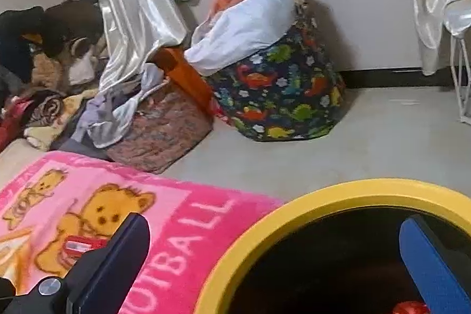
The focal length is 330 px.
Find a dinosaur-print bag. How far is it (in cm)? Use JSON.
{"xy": [284, 91], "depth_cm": 121.0}
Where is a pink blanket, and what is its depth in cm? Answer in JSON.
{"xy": [65, 194], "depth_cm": 54.1}
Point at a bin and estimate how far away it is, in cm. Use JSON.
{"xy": [319, 267], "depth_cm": 33.2}
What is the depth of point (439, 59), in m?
1.116
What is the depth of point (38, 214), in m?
0.525
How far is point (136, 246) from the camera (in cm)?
9.7
